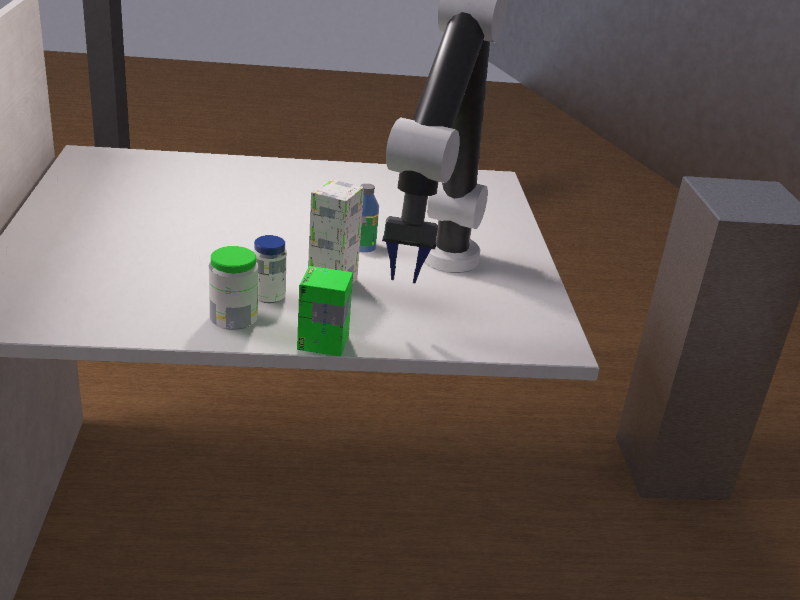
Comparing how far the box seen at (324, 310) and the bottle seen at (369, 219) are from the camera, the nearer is the box.
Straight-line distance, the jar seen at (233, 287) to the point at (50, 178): 0.8 m.
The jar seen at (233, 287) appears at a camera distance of 1.6 m.
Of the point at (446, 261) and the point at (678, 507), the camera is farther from the point at (678, 507).
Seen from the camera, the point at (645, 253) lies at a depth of 4.1 m.
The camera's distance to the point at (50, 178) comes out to 2.1 m.
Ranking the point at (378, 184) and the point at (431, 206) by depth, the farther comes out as the point at (378, 184).
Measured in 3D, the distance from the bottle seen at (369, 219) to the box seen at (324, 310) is 0.4 m.
